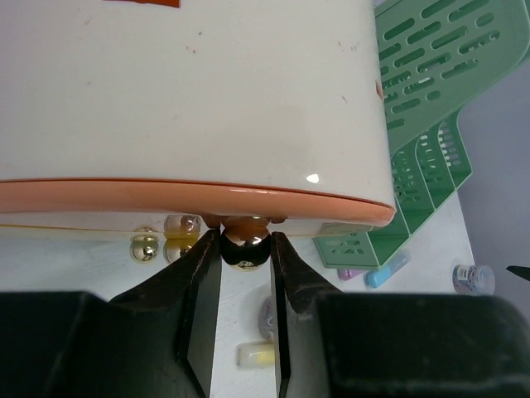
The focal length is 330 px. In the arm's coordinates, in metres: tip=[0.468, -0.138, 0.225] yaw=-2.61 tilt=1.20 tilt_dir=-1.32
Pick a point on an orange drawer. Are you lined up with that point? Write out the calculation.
Orange drawer: pixel (191, 196)
Where the gripper would land if lowered straight down: (247, 238)
Gap right in the image ≈ -0.045 m
Gap up in the image ≈ 0.006 m
Image right, in the arm's axes = (cos(yaw), sin(yaw)) = (cos(-2.61), sin(-2.61)) = (-0.862, -0.507)
Image up, in the arm's axes = (-sin(yaw), cos(yaw)) = (0.507, -0.862)
Move = gap right × image right + gap up × image up = -0.045 × (-0.862, -0.507) + 0.006 × (0.507, -0.862) = (0.042, 0.018) m
Goal = tip + move = (0.468, -0.138) + (0.042, 0.018) = (0.510, -0.120) m
Distance to move = √(0.042² + 0.018²) = 0.046 m
Lined up (within 0.02 m)? 0.046 ≥ 0.02, so no
